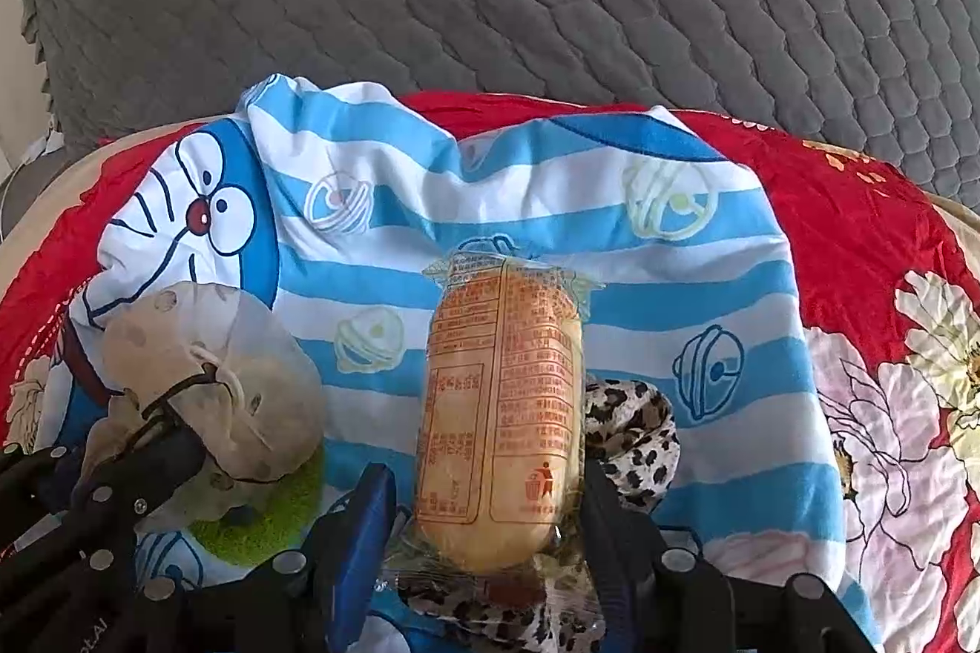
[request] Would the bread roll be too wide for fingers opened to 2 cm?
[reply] yes
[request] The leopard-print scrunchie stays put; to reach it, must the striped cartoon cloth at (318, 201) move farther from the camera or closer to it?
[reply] closer
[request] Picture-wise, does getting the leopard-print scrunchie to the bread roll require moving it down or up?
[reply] up
